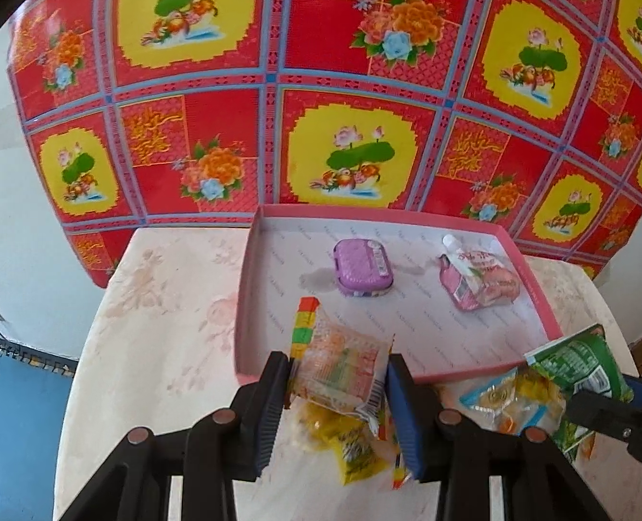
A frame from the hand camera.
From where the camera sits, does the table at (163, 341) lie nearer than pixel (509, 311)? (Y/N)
Y
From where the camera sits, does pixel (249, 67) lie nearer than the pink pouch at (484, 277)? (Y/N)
Y
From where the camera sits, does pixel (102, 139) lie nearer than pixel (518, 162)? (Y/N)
Y
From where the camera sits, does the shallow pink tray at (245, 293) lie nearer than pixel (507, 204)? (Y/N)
Y
